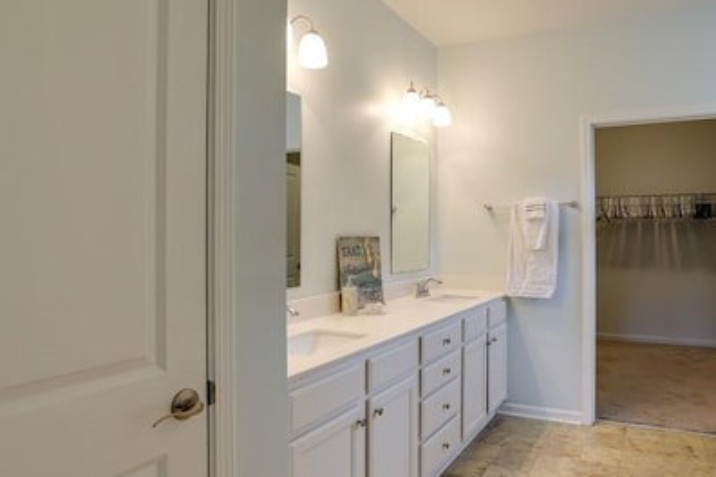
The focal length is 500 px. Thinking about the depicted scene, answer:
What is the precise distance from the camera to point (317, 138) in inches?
98.5

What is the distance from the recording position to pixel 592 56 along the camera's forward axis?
3.06 meters

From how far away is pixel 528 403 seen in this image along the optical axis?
3.27 m

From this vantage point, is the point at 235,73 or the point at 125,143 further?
the point at 235,73

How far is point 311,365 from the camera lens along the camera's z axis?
5.18ft

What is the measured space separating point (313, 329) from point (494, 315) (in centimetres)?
135

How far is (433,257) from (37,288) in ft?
9.38

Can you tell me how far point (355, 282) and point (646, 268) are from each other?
4183 millimetres

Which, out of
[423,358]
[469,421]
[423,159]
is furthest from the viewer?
[423,159]

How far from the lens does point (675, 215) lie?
4.82 m

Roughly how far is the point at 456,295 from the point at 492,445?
94 cm

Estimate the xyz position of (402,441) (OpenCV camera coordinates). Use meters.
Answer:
(0.20, 0.84, 2.08)

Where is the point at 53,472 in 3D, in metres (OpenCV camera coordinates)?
(-0.49, 0.38, 0.91)

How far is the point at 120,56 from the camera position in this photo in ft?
3.31

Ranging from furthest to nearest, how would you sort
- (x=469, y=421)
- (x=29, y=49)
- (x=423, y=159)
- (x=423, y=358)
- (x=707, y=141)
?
(x=707, y=141), (x=423, y=159), (x=469, y=421), (x=423, y=358), (x=29, y=49)

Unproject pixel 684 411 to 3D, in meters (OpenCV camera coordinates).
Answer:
(2.25, 1.19, 3.16)

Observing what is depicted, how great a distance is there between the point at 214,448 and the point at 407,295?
2139 millimetres

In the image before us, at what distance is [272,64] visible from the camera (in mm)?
1304

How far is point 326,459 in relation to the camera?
166 cm

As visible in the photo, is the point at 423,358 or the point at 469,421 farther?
the point at 469,421

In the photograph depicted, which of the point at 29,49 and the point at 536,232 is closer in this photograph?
the point at 29,49

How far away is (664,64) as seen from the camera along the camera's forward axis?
2.85m

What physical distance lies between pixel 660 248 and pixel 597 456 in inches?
135
